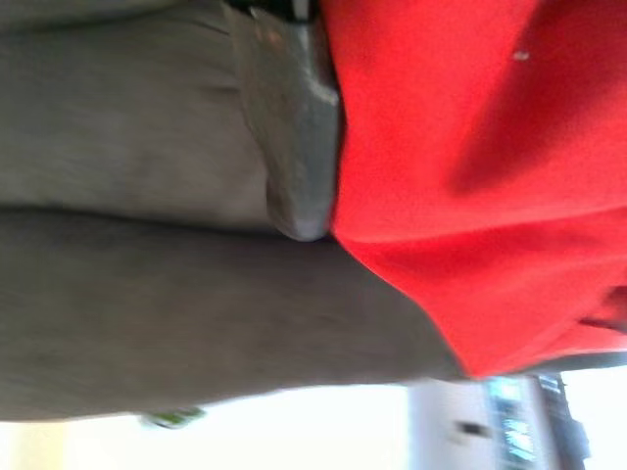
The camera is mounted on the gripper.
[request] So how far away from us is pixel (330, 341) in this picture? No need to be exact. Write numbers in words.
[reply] Five hundred two millimetres.
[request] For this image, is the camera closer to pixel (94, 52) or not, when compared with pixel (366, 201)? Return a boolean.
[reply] False
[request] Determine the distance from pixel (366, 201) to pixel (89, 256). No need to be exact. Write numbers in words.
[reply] Four hundred five millimetres.
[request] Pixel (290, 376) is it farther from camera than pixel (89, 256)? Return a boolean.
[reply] True
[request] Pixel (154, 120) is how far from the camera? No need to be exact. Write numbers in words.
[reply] Four hundred fifteen millimetres.
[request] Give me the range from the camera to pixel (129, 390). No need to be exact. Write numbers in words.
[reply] Four hundred four millimetres.
